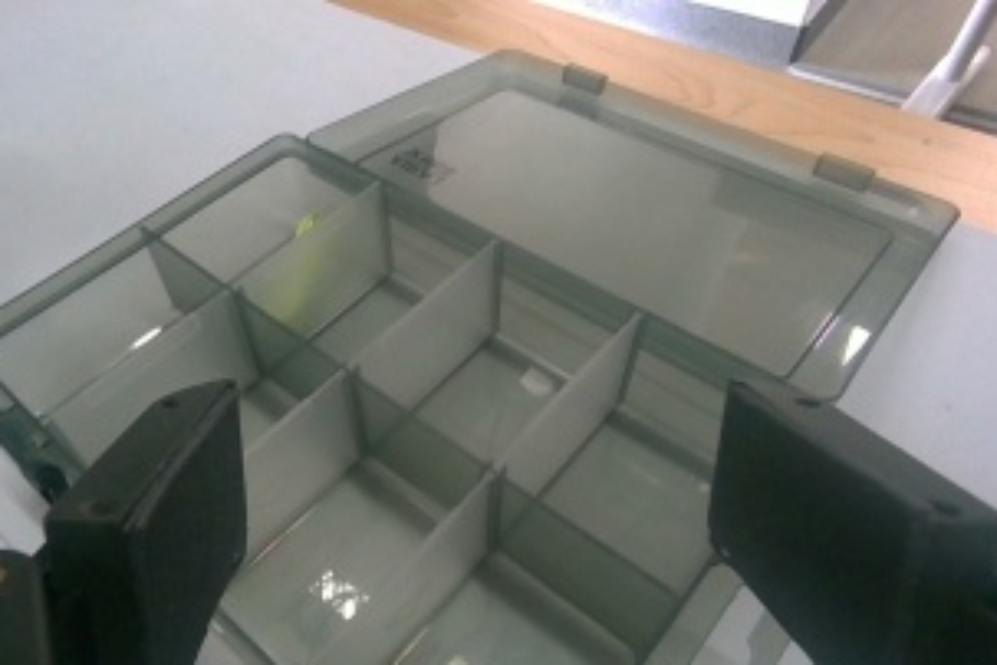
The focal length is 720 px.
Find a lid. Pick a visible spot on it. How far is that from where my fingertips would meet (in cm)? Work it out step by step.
Where the fingertips would meet: at (469, 435), depth: about 11.2 cm
Lid: at (751, 238), depth: about 26.2 cm
Ahead = object depth - fingertip depth = 26.2 - 11.2 = 15.0 cm
Right of the fingertips: about 11.6 cm
Down from the fingertips: about -6.4 cm
Straight-line distance = sqrt(ahead^2 + right^2 + down^2) = sqrt(15.0^2 + 11.6^2 + (-6.4)^2) = 20.0 cm
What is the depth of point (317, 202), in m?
0.264
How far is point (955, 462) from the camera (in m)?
0.205
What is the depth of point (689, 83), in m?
0.371
